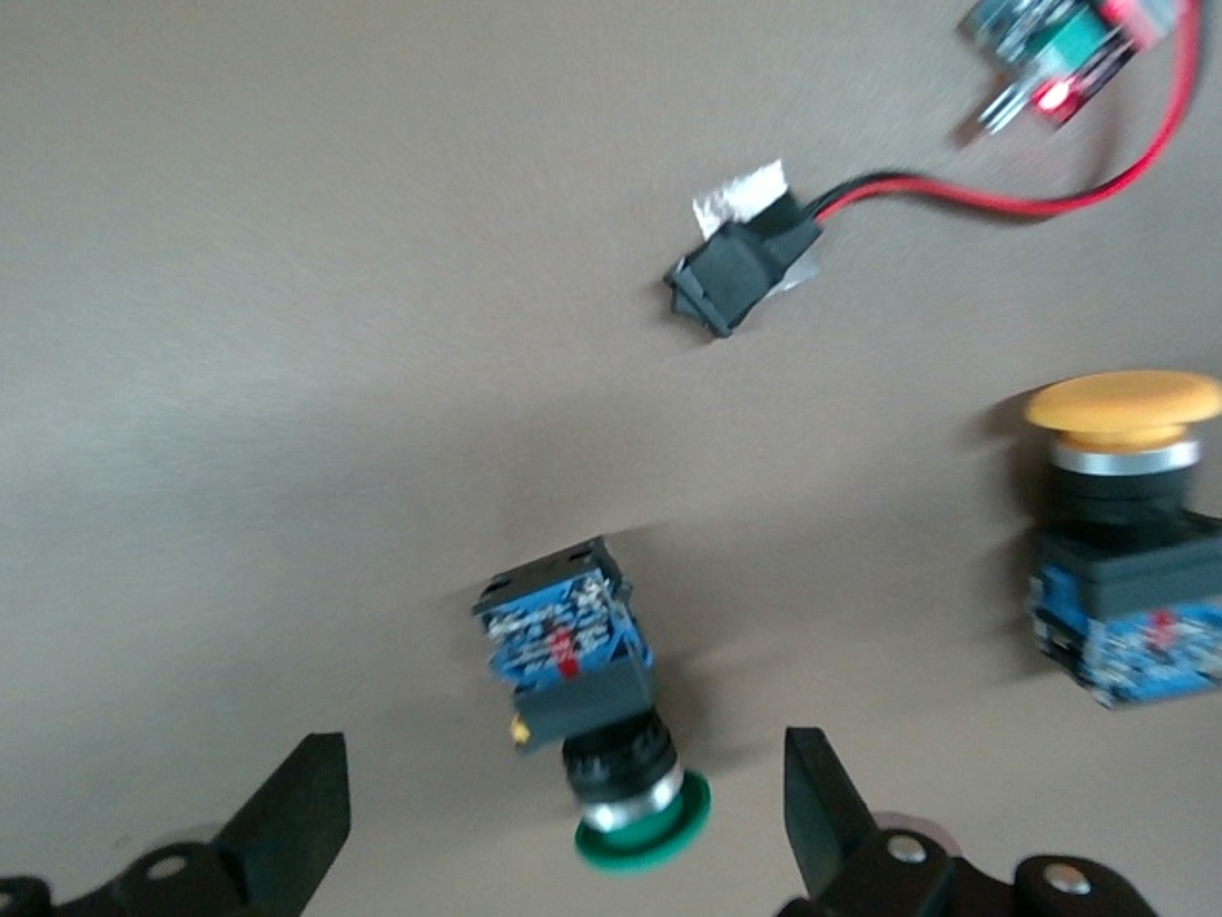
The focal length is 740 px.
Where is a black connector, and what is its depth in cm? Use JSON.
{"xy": [732, 272], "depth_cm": 17.6}
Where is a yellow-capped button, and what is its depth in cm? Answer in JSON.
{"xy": [1142, 409], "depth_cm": 17.0}
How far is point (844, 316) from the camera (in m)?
0.190
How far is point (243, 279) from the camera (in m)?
0.188
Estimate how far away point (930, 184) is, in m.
0.182
